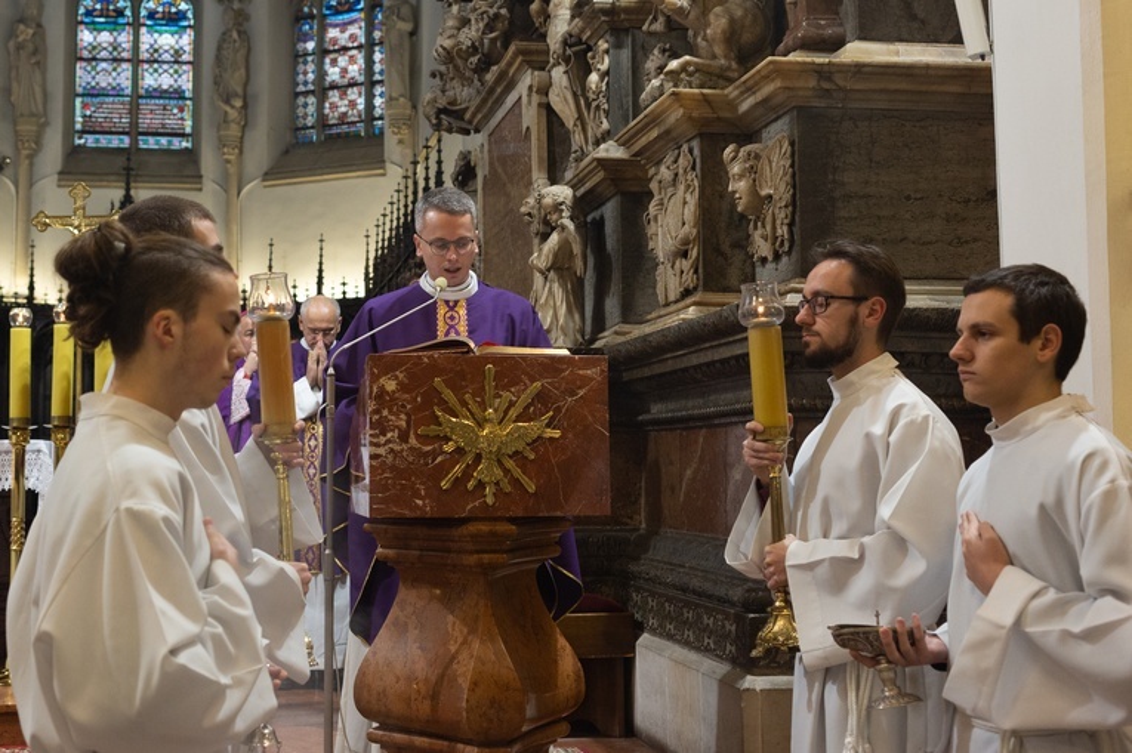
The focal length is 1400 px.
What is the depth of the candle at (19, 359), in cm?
466.0
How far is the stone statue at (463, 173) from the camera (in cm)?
1174.2
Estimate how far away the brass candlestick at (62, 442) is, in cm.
479.7
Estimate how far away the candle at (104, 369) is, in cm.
427.9
